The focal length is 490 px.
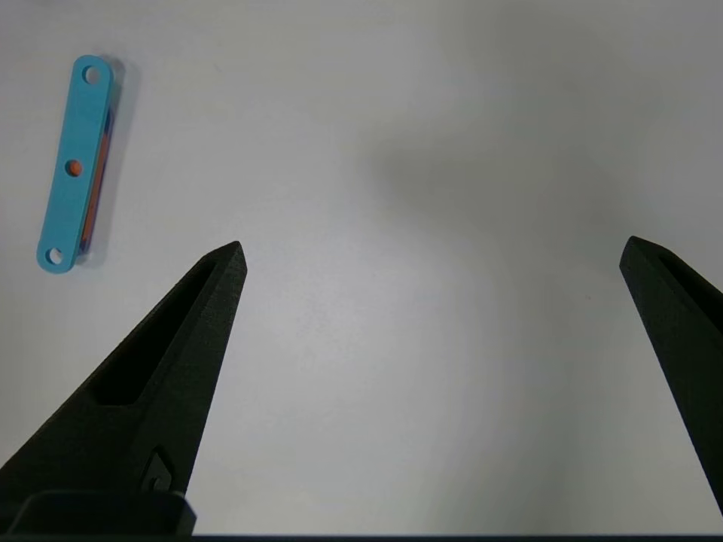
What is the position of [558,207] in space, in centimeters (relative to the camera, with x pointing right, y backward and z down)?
(11.1, -27.0, -3.6)

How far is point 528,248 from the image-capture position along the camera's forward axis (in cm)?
27.4

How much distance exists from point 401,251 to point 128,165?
0.528ft

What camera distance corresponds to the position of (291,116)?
0.903 ft

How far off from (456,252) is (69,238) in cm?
21.5

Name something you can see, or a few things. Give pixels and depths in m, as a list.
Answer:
- blue strip (72, 161): 0.280 m

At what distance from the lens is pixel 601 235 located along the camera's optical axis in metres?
0.270

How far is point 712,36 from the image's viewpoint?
253 mm

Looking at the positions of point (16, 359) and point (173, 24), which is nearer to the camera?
point (173, 24)

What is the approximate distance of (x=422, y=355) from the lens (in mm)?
286

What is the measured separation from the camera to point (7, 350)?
307 mm

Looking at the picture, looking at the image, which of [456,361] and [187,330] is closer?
[187,330]

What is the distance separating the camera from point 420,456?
0.965 feet

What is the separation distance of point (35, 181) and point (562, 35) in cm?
30.5

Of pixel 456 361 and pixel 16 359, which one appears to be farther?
pixel 16 359

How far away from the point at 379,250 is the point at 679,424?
0.209 metres

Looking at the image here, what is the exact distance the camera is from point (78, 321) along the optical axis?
301 mm

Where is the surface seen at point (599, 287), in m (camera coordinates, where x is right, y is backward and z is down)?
(0.137, -0.274, 0.010)
